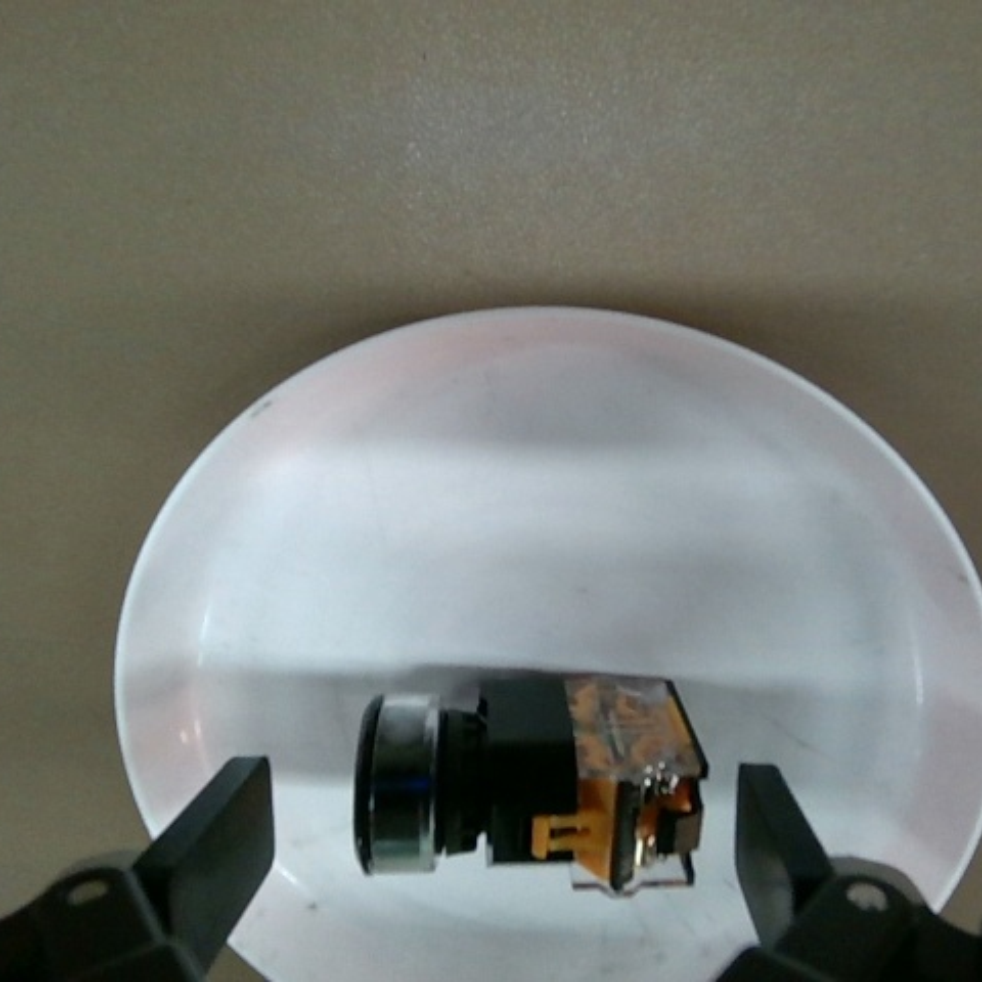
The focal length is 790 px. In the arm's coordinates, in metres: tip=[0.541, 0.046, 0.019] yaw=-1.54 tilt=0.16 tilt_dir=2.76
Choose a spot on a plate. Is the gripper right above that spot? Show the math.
Plate: at (551, 489)
Going straight down, the gripper lands at: (511, 782)
Offset right in the image ≈ 0.008 m
Offset up in the image ≈ 0.057 m
Image right, in the arm's axes = (cos(yaw), sin(yaw)) = (cos(-1.54), sin(-1.54)) = (0.031, -1.000)
Image up, in the arm's axes = (-sin(yaw), cos(yaw)) = (1.000, 0.031)
Move = offset right · image right + offset up · image up = 0.008 · (0.031, -1.000) + 0.057 · (1.000, 0.031) = (0.057, -0.006) m
Target = tip + move = (0.541, 0.046) + (0.057, -0.006) = (0.598, 0.040) m
Distance to move = √(0.057² + (-0.006)²) = 0.057 m
Lined up (within 0.02 m)? 0.057 ≥ 0.02, so no
